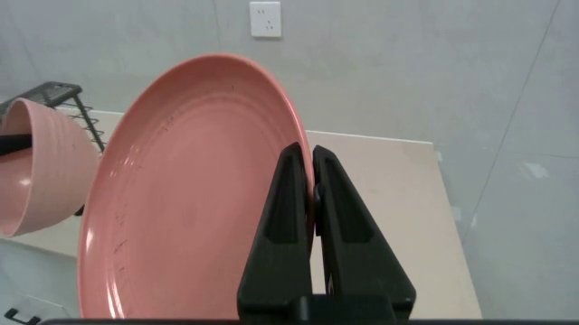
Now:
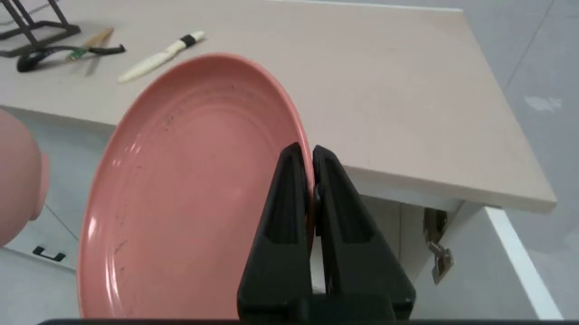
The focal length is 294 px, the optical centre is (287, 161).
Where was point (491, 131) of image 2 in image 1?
[446, 291]
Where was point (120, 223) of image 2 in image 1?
moved
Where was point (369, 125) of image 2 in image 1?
hidden
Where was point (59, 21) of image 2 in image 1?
hidden
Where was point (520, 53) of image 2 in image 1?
[488, 168]
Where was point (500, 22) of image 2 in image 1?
[466, 145]
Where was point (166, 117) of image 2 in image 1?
moved
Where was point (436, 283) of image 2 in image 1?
out of view
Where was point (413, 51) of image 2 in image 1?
[390, 198]
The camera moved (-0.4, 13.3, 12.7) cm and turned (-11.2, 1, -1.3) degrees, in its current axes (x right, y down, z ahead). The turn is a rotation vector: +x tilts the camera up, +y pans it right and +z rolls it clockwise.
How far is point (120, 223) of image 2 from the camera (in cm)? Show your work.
In image 1: it moved, so can't triangulate
Depth ~ 17.8 cm
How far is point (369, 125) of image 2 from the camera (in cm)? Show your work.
In image 1: hidden, so can't triangulate
Depth ~ 31.3 cm
